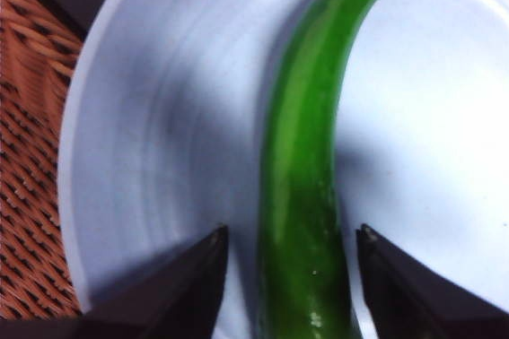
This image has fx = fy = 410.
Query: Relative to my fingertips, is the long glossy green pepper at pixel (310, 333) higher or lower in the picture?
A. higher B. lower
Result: B
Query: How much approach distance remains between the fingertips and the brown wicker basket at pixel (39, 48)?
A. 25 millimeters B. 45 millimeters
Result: B
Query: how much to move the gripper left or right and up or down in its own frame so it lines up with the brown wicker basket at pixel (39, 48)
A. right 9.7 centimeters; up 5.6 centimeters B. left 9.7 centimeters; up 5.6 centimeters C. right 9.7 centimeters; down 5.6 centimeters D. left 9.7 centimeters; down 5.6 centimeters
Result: B
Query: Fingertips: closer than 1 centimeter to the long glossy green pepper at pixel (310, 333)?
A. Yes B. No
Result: B
